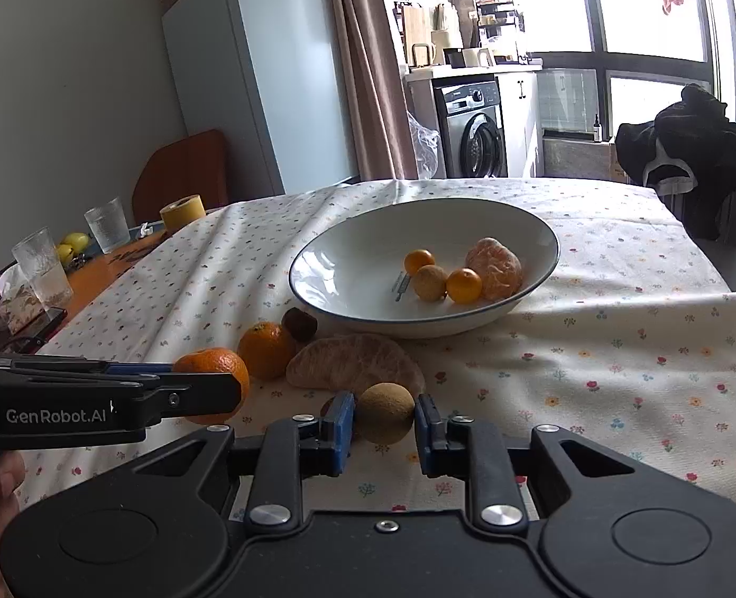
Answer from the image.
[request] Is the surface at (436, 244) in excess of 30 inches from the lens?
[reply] no
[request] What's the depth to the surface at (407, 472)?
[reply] 17.7 centimetres
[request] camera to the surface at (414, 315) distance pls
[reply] 27.9 centimetres
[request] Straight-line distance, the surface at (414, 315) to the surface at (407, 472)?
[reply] 12.6 centimetres
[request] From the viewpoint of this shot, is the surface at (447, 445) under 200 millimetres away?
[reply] yes
